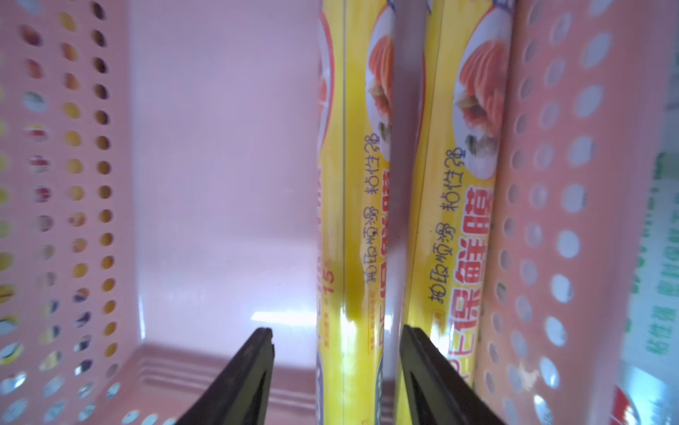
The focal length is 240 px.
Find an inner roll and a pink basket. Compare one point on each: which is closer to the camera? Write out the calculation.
Inner roll: pixel (353, 183), depth ≈ 11.2 cm
Pink basket: pixel (65, 183), depth ≈ 13.8 cm
Depths: 11.2 < 13.8
Closer: inner roll
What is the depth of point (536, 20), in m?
0.100
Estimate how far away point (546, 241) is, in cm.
9.1
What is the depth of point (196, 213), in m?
0.172
